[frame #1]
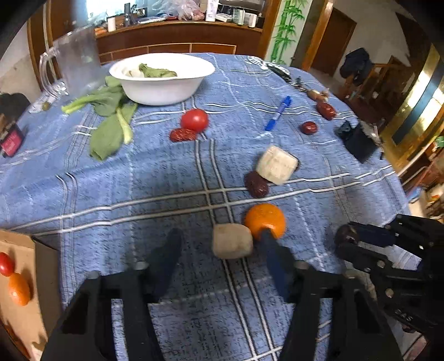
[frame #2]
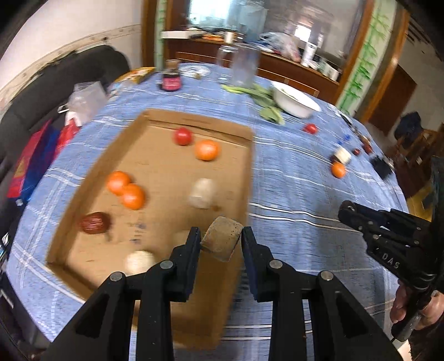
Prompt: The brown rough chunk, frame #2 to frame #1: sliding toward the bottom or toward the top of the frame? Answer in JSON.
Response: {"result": "toward the top"}

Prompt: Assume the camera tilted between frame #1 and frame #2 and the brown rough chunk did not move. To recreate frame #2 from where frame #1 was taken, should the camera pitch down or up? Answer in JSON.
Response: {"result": "up"}

